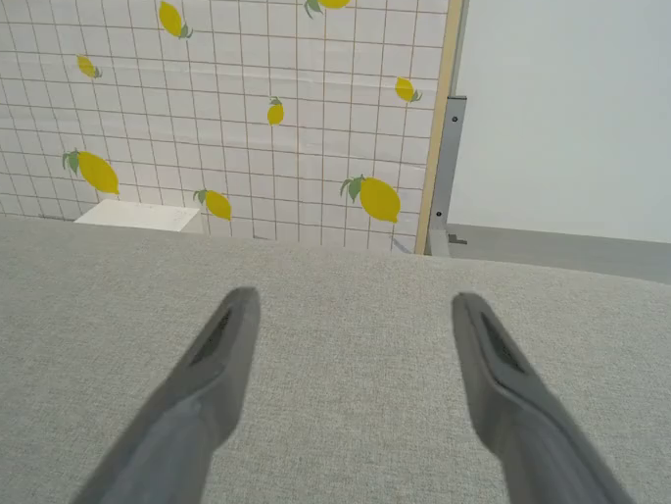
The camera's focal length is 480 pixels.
As far as I can tell, the spot at (x=371, y=316) is 14 inches from the camera.
Straight-line distance, the spot at (x=273, y=199) to the spot at (x=371, y=316): 25 inches.
The spot at (x=274, y=108) and the spot at (x=633, y=244) sit about 34 inches from each other.
The spot at (x=273, y=199) has a depth from the camera of 38 inches.
The photo places the spot at (x=274, y=108) at a depth of 34 inches.
distance from the spot at (x=474, y=207) to the spot at (x=612, y=435) is roughly 34 inches
